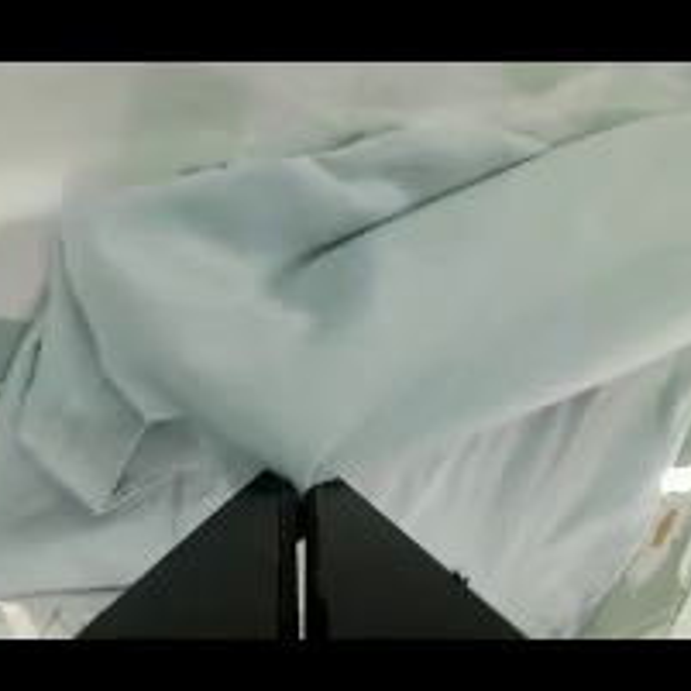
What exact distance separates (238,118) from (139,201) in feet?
0.134

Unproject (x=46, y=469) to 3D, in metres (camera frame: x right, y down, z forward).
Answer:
(-0.087, 0.036, 0.237)

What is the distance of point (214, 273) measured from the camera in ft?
0.832

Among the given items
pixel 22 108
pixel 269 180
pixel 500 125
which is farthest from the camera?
pixel 500 125

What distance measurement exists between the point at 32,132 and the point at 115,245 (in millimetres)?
38

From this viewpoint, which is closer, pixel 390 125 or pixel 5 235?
pixel 5 235

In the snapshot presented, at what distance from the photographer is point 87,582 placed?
0.261 metres

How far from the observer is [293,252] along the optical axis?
0.275 meters

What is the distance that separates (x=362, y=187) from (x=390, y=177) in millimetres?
14

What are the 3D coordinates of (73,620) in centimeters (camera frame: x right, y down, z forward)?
(-8.9, 9.0, 26.4)

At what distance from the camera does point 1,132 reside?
0.652 feet

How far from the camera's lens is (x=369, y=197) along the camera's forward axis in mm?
295

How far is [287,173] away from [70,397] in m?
0.095

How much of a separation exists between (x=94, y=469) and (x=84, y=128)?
0.325 feet

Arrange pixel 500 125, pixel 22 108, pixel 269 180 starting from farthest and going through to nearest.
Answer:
pixel 500 125
pixel 269 180
pixel 22 108

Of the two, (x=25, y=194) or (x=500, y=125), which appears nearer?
(x=25, y=194)

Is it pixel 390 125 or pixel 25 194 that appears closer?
pixel 25 194

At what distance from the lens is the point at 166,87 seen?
0.743 feet

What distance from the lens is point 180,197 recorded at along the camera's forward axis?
239mm

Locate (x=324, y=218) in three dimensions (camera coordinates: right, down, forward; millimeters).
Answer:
(-7, -43, 278)

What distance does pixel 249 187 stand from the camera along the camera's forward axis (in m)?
0.253

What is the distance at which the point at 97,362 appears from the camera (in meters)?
0.237

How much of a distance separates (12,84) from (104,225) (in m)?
0.044
